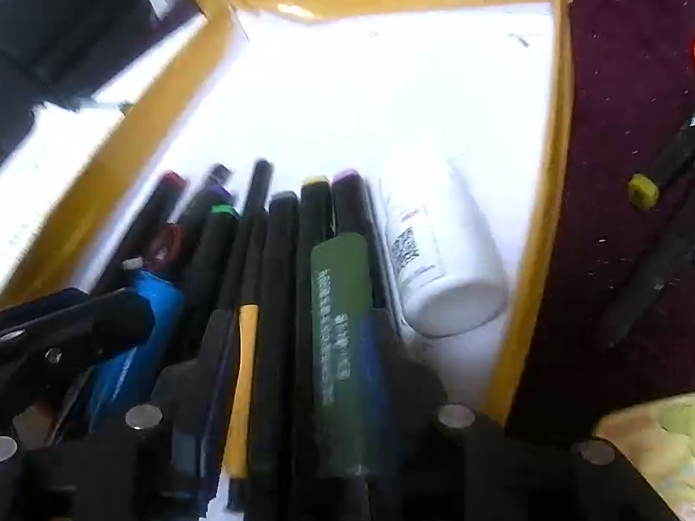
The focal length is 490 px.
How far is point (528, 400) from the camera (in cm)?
13.7
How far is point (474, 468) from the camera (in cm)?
6.4
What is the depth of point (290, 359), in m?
0.146
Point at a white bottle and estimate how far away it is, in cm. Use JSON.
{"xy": [439, 244], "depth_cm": 13.6}
